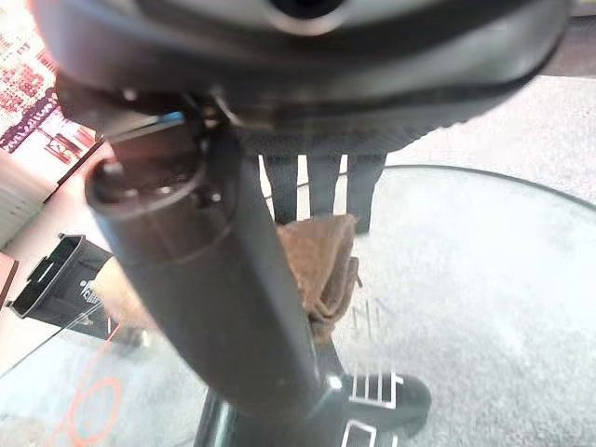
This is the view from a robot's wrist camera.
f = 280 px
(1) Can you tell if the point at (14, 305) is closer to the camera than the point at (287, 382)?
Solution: no
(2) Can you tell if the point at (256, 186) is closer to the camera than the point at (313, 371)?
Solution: yes
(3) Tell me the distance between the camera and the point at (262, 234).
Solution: 70 mm
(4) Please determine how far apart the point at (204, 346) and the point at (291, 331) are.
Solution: 26 mm
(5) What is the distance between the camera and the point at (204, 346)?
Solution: 78 mm
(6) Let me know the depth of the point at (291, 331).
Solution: 87 mm
